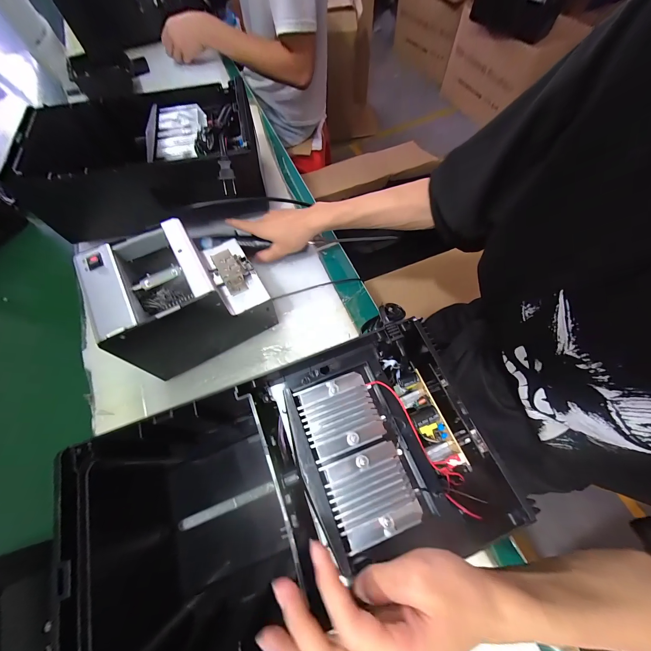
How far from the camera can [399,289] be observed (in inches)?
33.59

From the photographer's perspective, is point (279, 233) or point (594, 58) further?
point (279, 233)

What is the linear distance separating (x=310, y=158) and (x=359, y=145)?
2.883ft

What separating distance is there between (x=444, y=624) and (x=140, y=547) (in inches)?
12.05

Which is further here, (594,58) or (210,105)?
(210,105)

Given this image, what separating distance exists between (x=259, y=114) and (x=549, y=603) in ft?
2.940

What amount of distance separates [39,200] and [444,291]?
35.78 inches

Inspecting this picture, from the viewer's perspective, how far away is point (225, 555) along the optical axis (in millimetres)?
409

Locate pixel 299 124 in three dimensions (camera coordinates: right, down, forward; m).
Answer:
(-0.094, -0.738, 1.019)

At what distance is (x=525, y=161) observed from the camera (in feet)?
0.798

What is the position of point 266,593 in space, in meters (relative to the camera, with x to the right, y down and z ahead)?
(-0.062, 0.281, 0.292)

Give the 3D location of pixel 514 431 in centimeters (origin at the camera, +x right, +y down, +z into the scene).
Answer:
(25.5, 14.3, 37.4)

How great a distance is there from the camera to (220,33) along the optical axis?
0.691m

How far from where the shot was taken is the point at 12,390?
0.555 m

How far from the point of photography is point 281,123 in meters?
1.002

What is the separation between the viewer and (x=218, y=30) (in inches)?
27.15

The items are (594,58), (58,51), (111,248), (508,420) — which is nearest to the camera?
(594,58)

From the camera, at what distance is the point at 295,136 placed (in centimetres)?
105.8

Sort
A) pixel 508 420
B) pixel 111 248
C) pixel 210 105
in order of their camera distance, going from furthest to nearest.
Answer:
pixel 210 105, pixel 508 420, pixel 111 248

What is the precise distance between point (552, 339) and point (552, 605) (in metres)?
0.206

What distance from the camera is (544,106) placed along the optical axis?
0.704ft

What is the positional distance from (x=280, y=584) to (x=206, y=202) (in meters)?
0.495

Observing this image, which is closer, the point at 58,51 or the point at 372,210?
the point at 372,210
